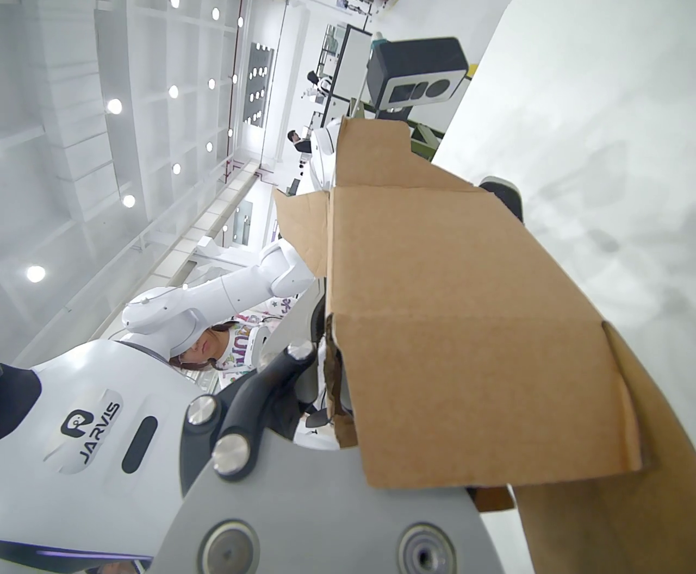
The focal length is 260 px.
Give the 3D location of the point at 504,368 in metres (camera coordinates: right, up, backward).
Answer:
(0.041, -0.024, -0.062)

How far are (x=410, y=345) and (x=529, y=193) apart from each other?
1.068 feet

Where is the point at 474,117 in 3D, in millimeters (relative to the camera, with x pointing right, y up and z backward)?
(228, 263, -430)

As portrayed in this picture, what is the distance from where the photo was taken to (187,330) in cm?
51.2

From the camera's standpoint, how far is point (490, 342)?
66 mm

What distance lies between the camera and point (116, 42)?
3300 mm

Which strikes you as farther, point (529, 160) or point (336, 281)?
point (529, 160)

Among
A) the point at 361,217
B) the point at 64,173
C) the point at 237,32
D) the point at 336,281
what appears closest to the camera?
the point at 336,281

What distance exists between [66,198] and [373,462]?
545.3cm

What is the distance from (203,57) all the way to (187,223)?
339.3cm

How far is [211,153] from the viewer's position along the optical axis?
20.026 ft

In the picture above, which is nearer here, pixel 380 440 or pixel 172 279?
pixel 380 440

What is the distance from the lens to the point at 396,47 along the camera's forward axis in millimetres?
171

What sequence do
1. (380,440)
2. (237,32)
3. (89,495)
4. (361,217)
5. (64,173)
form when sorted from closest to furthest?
(380,440) < (361,217) < (89,495) < (64,173) < (237,32)

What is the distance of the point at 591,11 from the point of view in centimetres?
23.5

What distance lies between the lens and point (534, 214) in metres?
0.283

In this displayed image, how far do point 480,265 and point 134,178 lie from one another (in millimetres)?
5775

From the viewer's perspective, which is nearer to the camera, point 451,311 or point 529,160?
point 451,311

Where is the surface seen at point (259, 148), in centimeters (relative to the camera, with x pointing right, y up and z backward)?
(-206.5, 305.9, -640.7)

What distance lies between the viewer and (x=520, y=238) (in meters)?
0.096

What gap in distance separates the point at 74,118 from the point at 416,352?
5.311 m

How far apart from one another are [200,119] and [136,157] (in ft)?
6.316

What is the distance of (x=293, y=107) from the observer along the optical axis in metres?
5.769
